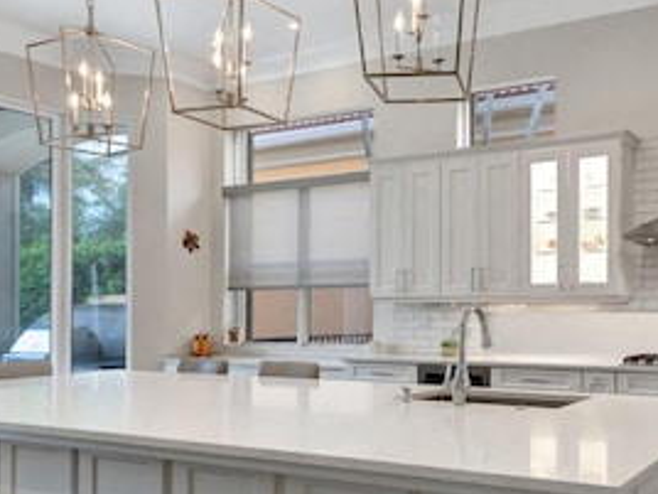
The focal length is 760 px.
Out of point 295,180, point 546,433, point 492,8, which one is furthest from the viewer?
point 295,180

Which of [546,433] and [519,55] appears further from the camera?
[519,55]

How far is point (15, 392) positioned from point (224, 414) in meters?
1.24

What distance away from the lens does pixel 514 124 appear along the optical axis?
557 cm

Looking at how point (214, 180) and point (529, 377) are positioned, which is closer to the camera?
point (529, 377)

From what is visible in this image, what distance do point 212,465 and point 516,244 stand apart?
3077 millimetres

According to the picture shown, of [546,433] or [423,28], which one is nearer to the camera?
[546,433]

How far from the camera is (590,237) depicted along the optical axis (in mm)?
4740

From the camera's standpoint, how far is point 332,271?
6.53 m

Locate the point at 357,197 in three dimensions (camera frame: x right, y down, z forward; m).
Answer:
(0.27, -0.40, 6.41)

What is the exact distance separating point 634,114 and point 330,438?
3.69m

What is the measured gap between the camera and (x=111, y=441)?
2327 millimetres

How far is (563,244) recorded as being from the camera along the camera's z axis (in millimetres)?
4817

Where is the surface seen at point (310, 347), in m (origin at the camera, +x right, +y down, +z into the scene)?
(-0.12, 0.85, 6.56)

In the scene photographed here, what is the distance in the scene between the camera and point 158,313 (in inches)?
267

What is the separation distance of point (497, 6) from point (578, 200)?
5.38 ft

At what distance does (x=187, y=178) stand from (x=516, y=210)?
316cm

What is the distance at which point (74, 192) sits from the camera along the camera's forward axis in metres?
6.82

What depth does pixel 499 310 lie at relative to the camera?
18.1 feet

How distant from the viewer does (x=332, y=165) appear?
670 cm

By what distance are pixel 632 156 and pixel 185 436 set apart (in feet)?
12.0

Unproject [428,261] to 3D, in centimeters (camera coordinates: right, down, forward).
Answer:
(73, 11, 551)

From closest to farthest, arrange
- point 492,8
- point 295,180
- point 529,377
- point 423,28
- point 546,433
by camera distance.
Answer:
point 546,433
point 423,28
point 529,377
point 492,8
point 295,180
